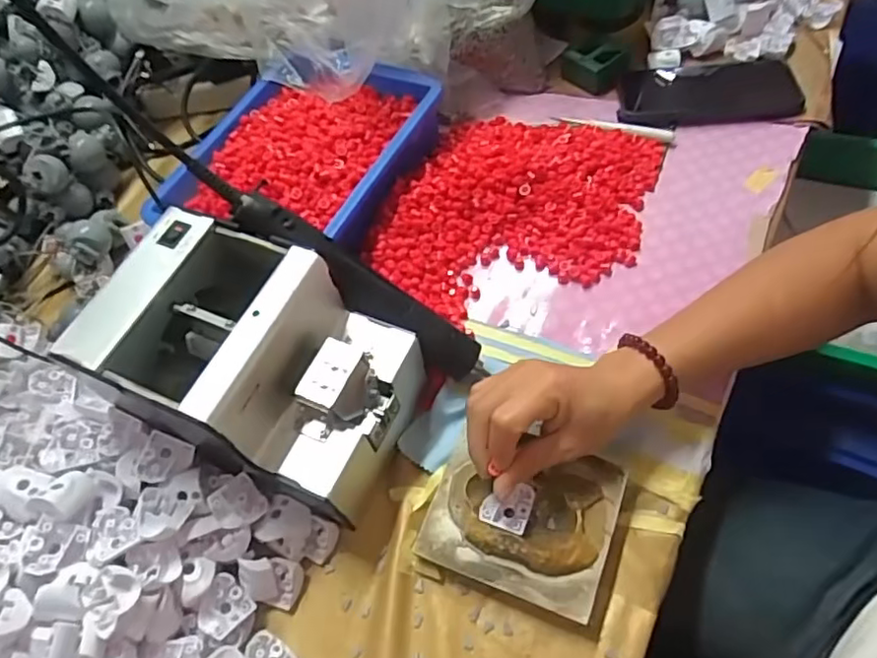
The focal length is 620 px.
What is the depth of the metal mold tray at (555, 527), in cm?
40.5
